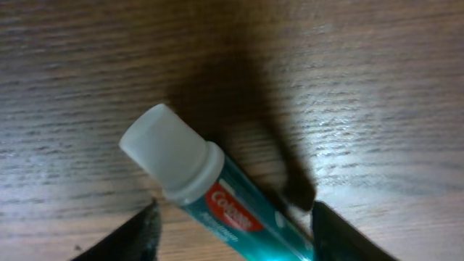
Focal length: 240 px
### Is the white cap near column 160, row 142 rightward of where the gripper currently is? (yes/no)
no

